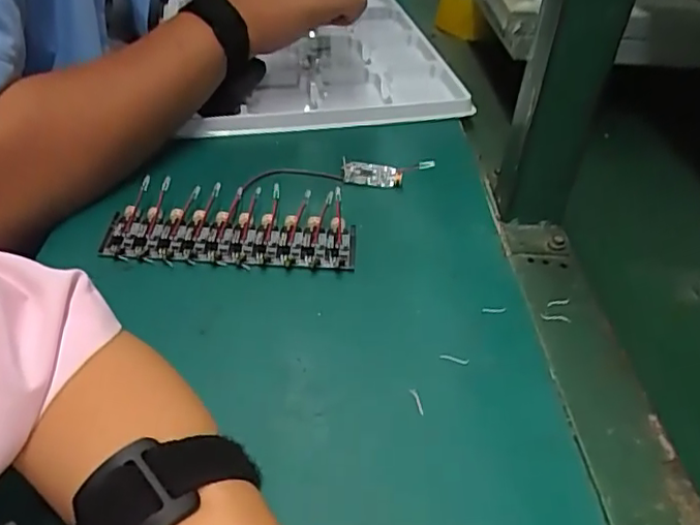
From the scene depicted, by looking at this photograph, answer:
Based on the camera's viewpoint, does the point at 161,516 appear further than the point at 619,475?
No

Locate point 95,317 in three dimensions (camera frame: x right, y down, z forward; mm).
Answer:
(-103, 22, 249)

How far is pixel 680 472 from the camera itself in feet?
1.000

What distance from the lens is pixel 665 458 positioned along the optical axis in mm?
310

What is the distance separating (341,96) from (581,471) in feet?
1.416

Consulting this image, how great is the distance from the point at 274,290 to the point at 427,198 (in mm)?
142

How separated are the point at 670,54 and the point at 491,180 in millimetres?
248

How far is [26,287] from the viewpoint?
0.250 metres

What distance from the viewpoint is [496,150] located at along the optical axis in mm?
506

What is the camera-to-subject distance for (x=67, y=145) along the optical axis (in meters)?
0.411

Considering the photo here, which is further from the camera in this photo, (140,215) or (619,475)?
(140,215)

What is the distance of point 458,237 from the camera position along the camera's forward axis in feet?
1.379

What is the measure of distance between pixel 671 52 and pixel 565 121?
27.1 centimetres

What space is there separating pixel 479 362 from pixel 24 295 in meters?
0.227

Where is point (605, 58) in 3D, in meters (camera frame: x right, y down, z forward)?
(0.149, -0.119, 0.368)

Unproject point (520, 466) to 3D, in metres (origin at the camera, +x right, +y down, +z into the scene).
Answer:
(0.080, 0.096, 0.296)

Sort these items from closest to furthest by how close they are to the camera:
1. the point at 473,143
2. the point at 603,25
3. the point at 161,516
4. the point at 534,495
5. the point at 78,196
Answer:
the point at 161,516, the point at 534,495, the point at 603,25, the point at 78,196, the point at 473,143

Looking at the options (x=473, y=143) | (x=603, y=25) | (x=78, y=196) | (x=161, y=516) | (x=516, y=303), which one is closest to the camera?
(x=161, y=516)

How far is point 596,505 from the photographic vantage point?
0.284m

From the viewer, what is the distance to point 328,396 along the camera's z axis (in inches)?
12.74

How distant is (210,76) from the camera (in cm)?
47.8

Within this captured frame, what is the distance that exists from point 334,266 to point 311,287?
0.072ft

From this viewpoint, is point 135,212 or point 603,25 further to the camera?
point 135,212
